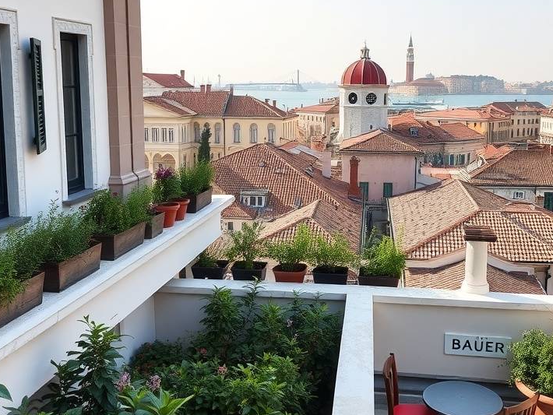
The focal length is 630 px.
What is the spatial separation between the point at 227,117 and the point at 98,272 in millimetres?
60968

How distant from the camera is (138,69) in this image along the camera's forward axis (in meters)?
7.17

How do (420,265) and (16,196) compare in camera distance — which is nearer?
(16,196)

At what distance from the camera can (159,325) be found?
279 inches

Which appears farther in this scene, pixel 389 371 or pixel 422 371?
pixel 422 371

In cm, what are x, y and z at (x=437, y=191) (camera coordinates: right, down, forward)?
(763, -74, 2960)

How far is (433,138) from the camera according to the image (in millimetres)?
66583

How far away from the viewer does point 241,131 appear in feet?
217

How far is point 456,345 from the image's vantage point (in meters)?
6.21

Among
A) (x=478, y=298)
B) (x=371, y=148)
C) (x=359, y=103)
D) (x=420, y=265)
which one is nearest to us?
(x=478, y=298)

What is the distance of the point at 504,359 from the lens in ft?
20.1

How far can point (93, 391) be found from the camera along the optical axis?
166 inches

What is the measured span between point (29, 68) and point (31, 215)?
1.17 meters

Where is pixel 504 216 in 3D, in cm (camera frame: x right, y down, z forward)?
(786, 33, 2140)

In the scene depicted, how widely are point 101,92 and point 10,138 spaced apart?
65.0 inches

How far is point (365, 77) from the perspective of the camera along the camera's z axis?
54808 mm

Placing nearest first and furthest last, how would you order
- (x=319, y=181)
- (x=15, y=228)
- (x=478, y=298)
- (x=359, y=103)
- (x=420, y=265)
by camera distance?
(x=15, y=228) → (x=478, y=298) → (x=420, y=265) → (x=319, y=181) → (x=359, y=103)

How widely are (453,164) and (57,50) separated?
6656 cm

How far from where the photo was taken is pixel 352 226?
2694 centimetres

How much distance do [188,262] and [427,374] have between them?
2.90 metres

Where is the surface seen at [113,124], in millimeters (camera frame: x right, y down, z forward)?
(-1688, -860, 6663)

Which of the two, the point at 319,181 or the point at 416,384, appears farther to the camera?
the point at 319,181

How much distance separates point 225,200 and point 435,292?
3.38 metres
